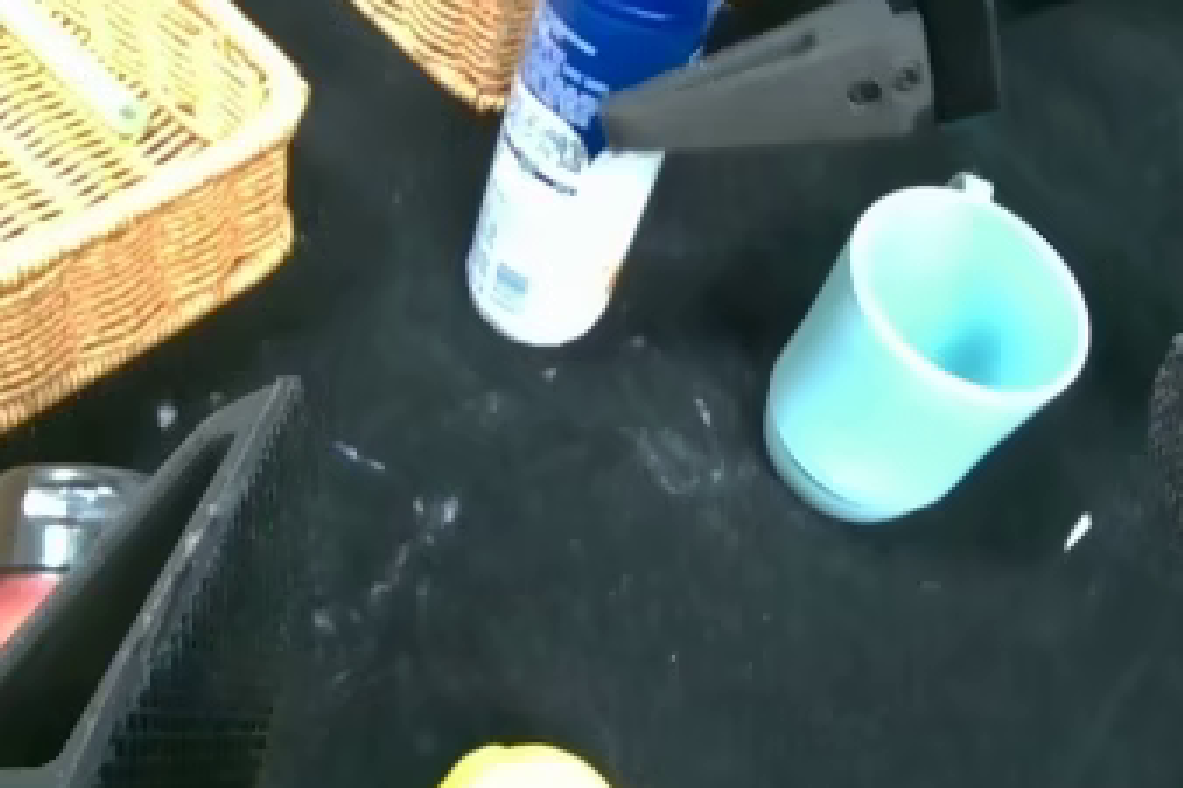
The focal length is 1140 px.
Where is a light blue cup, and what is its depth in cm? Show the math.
Location: (988, 295)
Edges: (784, 480), (1032, 233)
Apparent span = sqrt((1032 - 784)^2 + (480 - 233)^2) = 350 px
Physical span: about 11.3 cm
Depth = focal length * physical span / apparent span = 1140 * 11.3 / 350 = 36.8 cm
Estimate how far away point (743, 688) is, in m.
0.352
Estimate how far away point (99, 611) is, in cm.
9.4
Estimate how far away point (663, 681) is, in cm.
34.6
